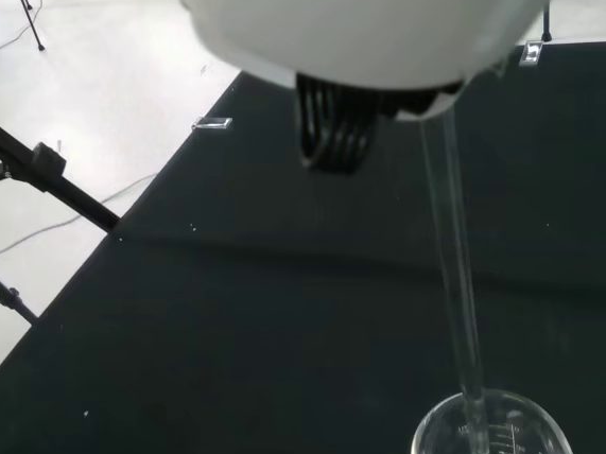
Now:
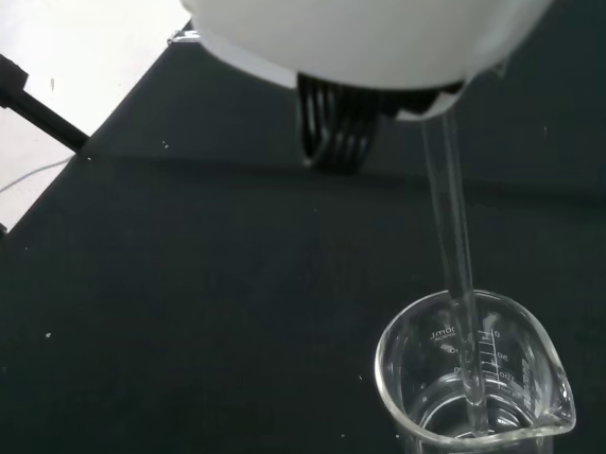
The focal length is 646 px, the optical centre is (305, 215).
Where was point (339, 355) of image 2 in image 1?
[365, 439]
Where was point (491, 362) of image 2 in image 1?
[510, 452]
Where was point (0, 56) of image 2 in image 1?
[41, 145]
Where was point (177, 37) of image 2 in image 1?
[201, 124]
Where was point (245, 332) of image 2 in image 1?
[275, 414]
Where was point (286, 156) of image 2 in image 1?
[307, 242]
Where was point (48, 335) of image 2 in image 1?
[86, 413]
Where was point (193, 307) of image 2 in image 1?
[225, 388]
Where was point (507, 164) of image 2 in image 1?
[514, 257]
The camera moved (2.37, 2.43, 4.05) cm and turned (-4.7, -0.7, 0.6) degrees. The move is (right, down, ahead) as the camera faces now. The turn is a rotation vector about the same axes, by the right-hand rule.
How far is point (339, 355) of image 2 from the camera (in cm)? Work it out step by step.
In image 1: (365, 439)
Lens distortion: small
Without the rotation = (365, 439) rotated by (4.7, 0.7, -0.6) degrees = (373, 381)
Parallax in x = 373 − 339 = 34 px
Pixels from centre = 373 − 305 = 68 px
Depth = (focal length × move right − pixels from centre × move ahead) / parallax = (646 × 2.37 − 68 × 4.05) / 34 = (1531.02 − 275.4) / 34 = 1255.62 / 34 = 36.9 cm
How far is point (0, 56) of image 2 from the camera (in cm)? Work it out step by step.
In image 1: (41, 145)
Lens distortion: small
Without the rotation = (41, 145) rotated by (4.7, 0.7, -0.6) degrees = (46, 94)
Parallax in x = 46 − 0 = 46 px
Pixels from centre = 46 − 305 = -259 px
Depth = (focal length × move right − pixels from centre × move ahead) / parallax = (646 × 2.37 − (-259) × 4.05) / 46 = (1531.02 − (-1048.95)) / 46 = 2579.97 / 46 = 56.1 cm
